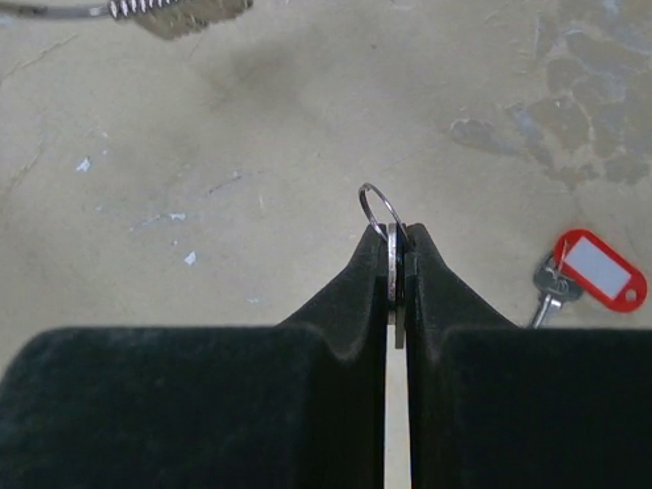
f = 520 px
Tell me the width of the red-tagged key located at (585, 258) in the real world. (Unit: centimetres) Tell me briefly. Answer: To fit around the red-tagged key located at (585, 258), the fingers should spread 2.2 cm.
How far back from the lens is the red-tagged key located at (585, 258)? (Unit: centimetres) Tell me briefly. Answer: From the lens, the red-tagged key located at (585, 258) is about 24.0 cm away.
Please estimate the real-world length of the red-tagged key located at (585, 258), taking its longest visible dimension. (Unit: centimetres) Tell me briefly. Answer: In real life, the red-tagged key located at (585, 258) is about 4.9 cm long.
